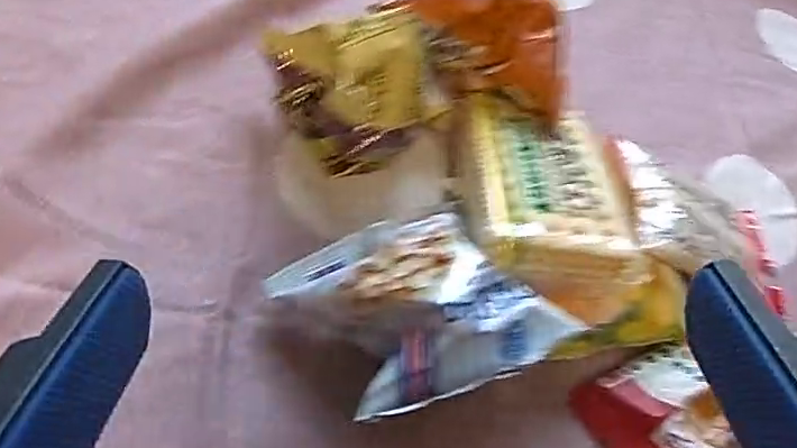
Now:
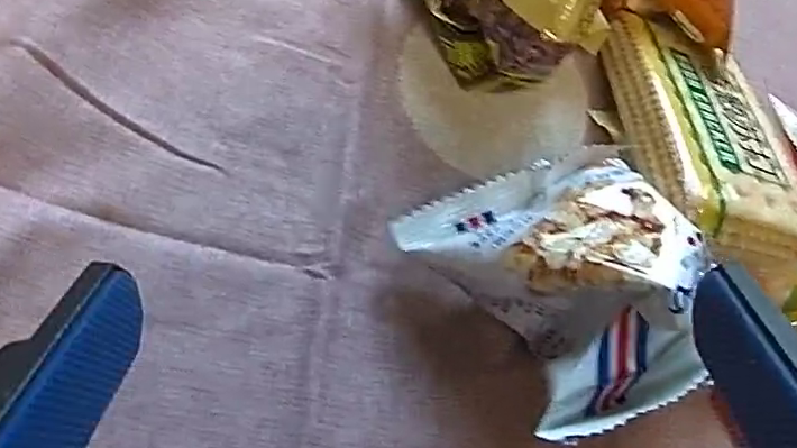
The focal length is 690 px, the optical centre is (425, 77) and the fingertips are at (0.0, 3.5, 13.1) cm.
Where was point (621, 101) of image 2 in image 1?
[459, 167]
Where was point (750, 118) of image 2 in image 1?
[581, 164]
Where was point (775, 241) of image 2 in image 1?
[585, 263]
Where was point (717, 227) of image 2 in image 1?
[520, 256]
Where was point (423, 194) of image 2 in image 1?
[293, 256]
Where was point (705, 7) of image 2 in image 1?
[534, 78]
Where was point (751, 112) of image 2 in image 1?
[584, 159]
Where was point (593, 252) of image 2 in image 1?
[392, 283]
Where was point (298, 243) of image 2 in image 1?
[200, 298]
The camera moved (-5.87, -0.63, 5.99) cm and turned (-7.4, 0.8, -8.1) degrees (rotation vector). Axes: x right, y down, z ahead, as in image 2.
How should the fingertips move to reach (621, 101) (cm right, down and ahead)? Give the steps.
Same point in image 1: (459, 167)
Lens distortion: small
Without the rotation = (459, 167) rotated by (7.4, -0.8, 8.1) degrees = (442, 81)
Parallax in x = 442 - 621 = -179 px
Pixels from centre = 442 - 425 = 17 px
Depth = (focal length * move right - pixels from centre * move ahead) / parallax = (690 * (-5.87) - 17 * 5.99) / (-179) = (-4050.3 - 101.83) / (-179) = -4152.13 / (-179) = 23.2 cm
Right of the camera ≈ 6.8 cm
Down from the camera ≈ 0.8 cm
From the fingertips = (right, down, depth) - fingertips = (6.8, 0.8, 23.2) - (0.0, 3.5, 13.1) = (6.8, -2.7, 10.1) cm
Between the fingers? no
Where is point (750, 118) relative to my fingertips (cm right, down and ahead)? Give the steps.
Same point in image 1: (581, 164)
Lens distortion: too large to triangulate
Depth by eye ≈ 22.5 cm
Right of the camera ≈ 11.5 cm
Down from the camera ≈ 1.4 cm
From the fingertips = (right, down, depth) - fingertips = (11.5, 1.4, 22.5) - (0.0, 3.5, 13.1) = (11.5, -2.1, 9.4) cm
Between the fingers? no
